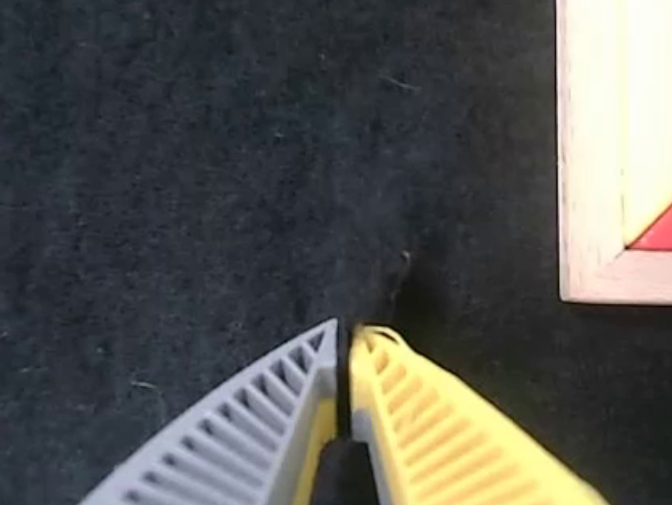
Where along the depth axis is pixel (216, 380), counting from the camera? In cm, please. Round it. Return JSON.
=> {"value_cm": 14}
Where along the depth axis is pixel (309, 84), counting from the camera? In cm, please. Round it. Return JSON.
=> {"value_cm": 15}
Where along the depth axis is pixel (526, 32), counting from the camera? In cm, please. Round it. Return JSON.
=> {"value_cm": 14}
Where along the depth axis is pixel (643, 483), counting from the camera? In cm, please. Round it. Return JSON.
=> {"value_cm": 13}
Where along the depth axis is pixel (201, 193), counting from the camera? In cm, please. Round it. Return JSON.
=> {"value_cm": 15}
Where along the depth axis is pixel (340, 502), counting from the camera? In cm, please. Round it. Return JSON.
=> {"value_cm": 14}
